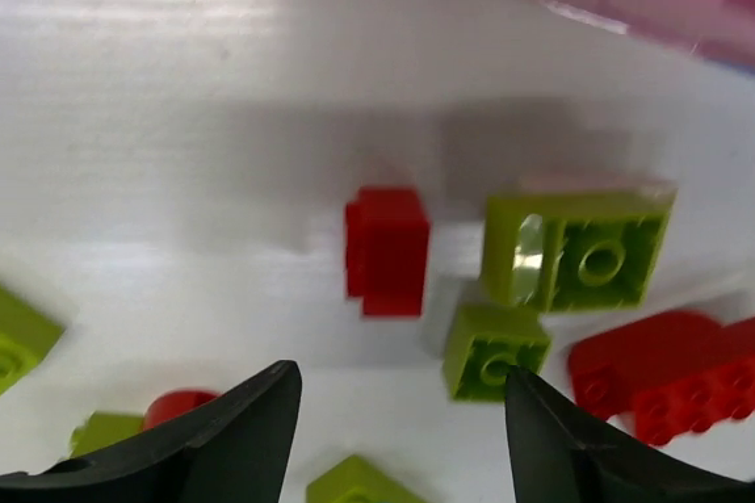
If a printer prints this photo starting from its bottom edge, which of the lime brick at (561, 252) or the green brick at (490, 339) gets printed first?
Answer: the green brick
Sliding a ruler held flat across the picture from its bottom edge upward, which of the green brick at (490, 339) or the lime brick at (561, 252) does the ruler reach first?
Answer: the green brick
